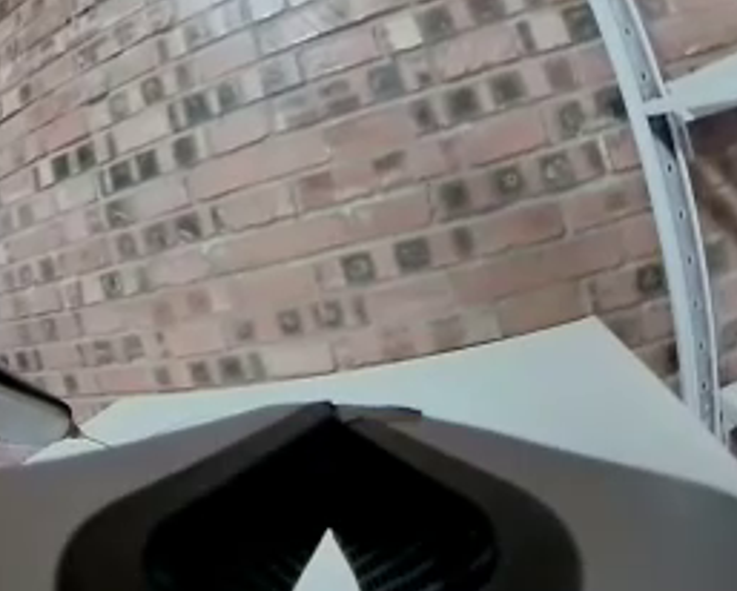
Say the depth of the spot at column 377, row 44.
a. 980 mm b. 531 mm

b.

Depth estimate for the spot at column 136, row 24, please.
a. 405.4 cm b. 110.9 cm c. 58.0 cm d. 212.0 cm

c.

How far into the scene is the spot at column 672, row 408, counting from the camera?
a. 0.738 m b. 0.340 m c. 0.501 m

b.

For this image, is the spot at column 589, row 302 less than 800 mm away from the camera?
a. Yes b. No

a.

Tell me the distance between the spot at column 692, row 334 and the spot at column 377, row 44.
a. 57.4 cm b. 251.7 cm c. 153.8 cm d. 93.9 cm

a.

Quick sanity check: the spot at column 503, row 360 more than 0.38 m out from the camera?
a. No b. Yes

b.

